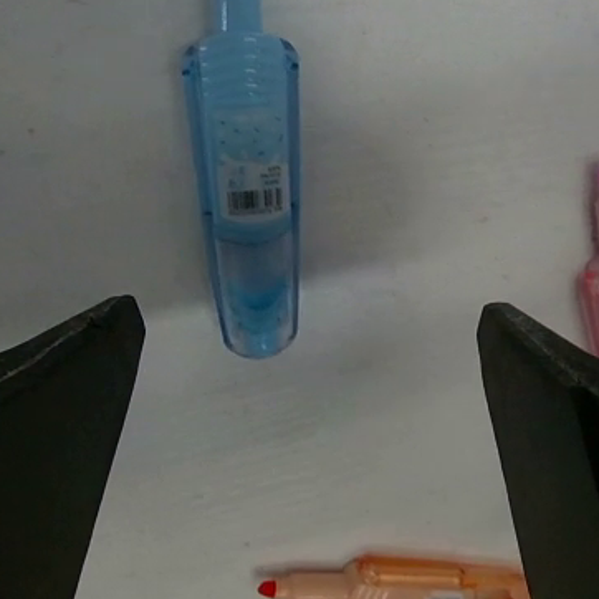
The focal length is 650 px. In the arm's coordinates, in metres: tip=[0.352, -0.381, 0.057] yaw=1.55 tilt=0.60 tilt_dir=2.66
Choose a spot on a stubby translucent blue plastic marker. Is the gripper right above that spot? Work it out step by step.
Stubby translucent blue plastic marker: at (240, 71)
Going straight down, the gripper lands at: (286, 279)
Error right in the picture ≈ -0.010 m
Error up in the picture ≈ 0.053 m
Picture right, in the arm's axes = (cos(yaw), sin(yaw)) = (cos(1.55), sin(1.55)) = (0.021, 1.000)
Picture up, in the arm's axes = (-sin(yaw), cos(yaw)) = (-1.000, 0.021)
Move = error right × picture right + error up × picture up = -0.010 × (0.021, 1.000) + 0.053 × (-1.000, 0.021) = (-0.053, -0.009) m
Goal = tip + move = (0.352, -0.381) + (-0.053, -0.009) = (0.299, -0.390) m
Length of the move = √((-0.053)² + (-0.009)²) = 0.054 m
Lined up (within 0.02 m)? 0.054 ≥ 0.02, so no
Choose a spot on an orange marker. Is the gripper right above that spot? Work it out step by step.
Orange marker: at (381, 591)
Going straight down, the gripper lands at: (286, 279)
Error right in the picture ≈ 0.032 m
Error up in the picture ≈ -0.124 m
Picture right, in the arm's axes = (cos(yaw), sin(yaw)) = (cos(1.55), sin(1.55)) = (0.021, 1.000)
Picture up, in the arm's axes = (-sin(yaw), cos(yaw)) = (-1.000, 0.021)
Move = error right × picture right + error up × picture up = 0.032 × (0.021, 1.000) + (-0.124) × (-1.000, 0.021) = (0.125, 0.029) m
Goal = tip + move = (0.352, -0.381) + (0.125, 0.029) = (0.477, -0.352) m
Length of the move = √(0.125² + 0.029²) = 0.128 m
Lined up (within 0.02 m)? 0.128 ≥ 0.02, so no
